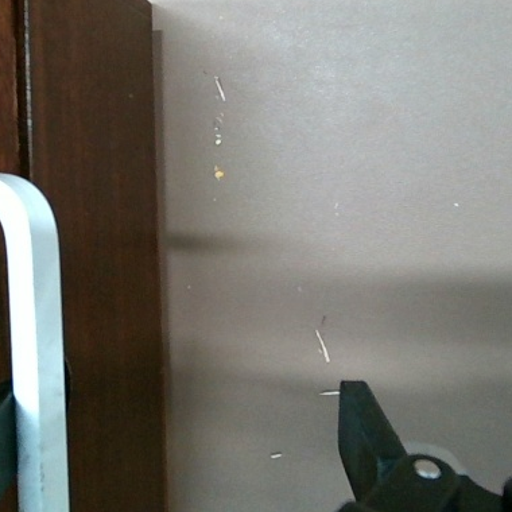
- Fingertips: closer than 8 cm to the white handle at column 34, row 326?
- Yep
